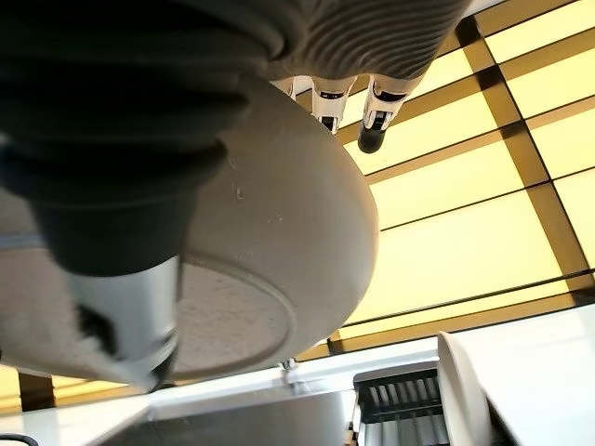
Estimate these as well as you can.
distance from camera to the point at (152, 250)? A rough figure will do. About 73 millimeters.
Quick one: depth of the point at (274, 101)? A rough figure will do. I'd estimate 110 millimeters.
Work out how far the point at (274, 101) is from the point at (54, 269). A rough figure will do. ~128 millimeters
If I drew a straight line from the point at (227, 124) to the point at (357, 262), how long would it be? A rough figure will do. approx 112 millimeters
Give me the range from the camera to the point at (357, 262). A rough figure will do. Around 156 millimeters.
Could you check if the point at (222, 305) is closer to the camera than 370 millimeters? Yes.
